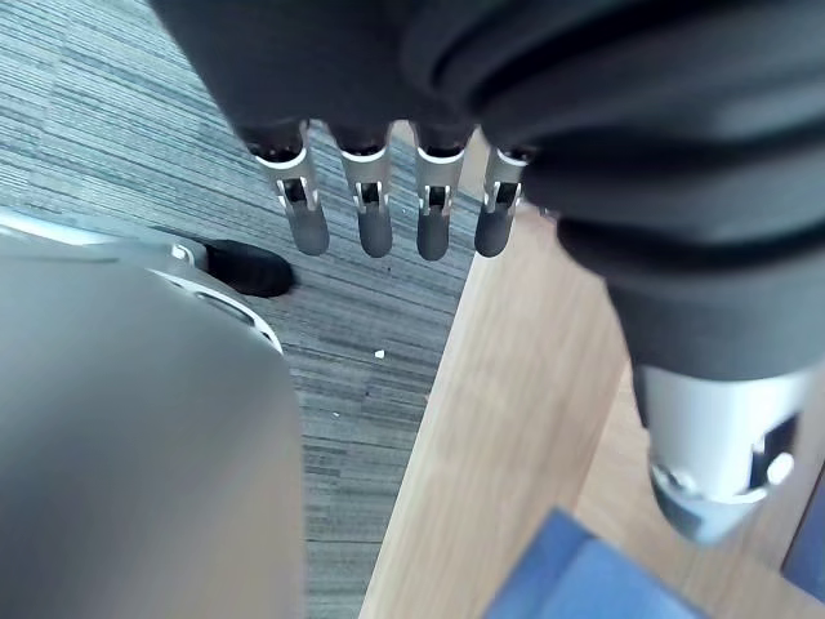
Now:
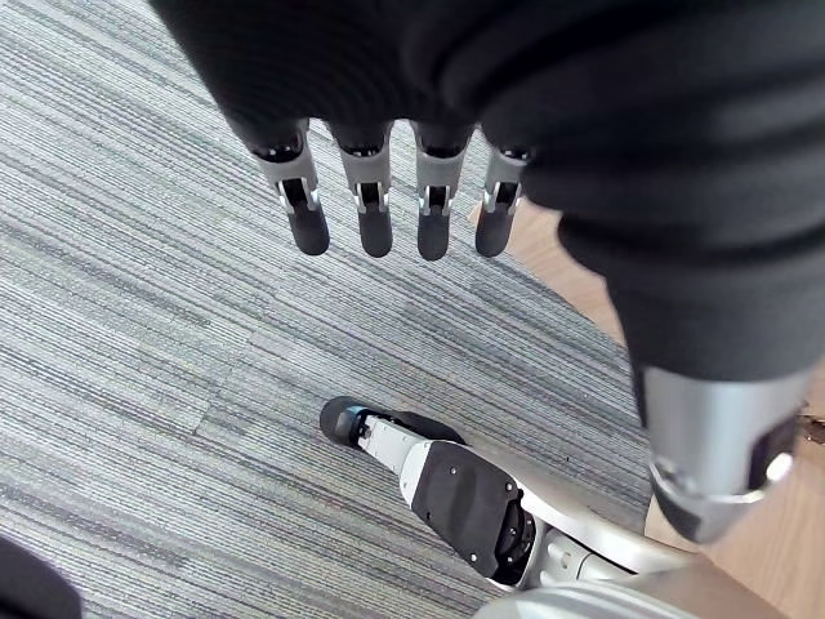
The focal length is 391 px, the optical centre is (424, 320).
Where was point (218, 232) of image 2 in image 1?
out of view
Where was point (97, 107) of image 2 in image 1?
out of view
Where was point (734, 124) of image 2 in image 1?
on the gripper
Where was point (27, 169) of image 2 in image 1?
out of view
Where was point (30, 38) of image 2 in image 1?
out of view
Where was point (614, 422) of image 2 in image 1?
hidden
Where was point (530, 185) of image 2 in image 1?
on the gripper
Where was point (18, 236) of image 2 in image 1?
out of view
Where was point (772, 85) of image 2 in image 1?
on the gripper
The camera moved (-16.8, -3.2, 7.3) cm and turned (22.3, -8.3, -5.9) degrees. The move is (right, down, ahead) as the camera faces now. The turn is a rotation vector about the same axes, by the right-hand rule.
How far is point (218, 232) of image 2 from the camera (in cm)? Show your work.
In image 1: out of view, so can't triangulate
Depth by eye ≈ 49.3 cm
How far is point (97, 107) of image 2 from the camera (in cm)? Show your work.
In image 1: out of view, so can't triangulate
Depth by eye ≈ 48.3 cm
